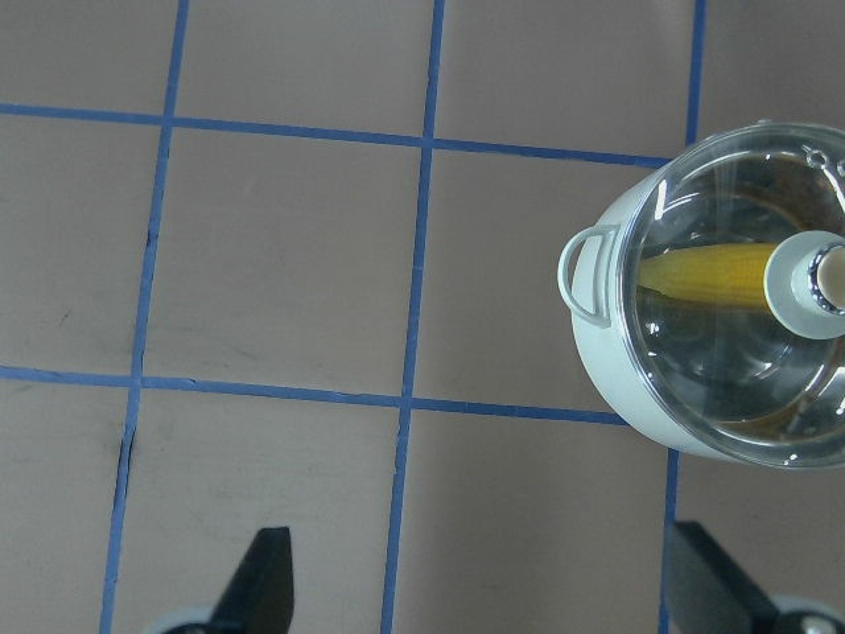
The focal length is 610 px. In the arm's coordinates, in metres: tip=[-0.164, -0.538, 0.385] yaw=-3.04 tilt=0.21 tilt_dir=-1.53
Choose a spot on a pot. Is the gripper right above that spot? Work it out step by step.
Pot: at (602, 358)
Going straight down, the gripper lands at: (435, 426)
Error right in the picture ≈ 0.127 m
Error up in the picture ≈ 0.056 m
Picture right, in the arm's axes = (cos(yaw), sin(yaw)) = (cos(-3.04), sin(-3.04)) = (-0.995, -0.101)
Picture up, in the arm's axes = (-sin(yaw), cos(yaw)) = (0.101, -0.995)
Move = error right × picture right + error up × picture up = 0.127 × (-0.995, -0.101) + 0.056 × (0.101, -0.995) = (-0.121, -0.069) m
Target = tip + move = (-0.164, -0.538) + (-0.121, -0.069) = (-0.285, -0.607) m
Length of the move = √((-0.121)² + (-0.069)²) = 0.139 m
Lined up (within 0.02 m)? 0.139 ≥ 0.02, so no
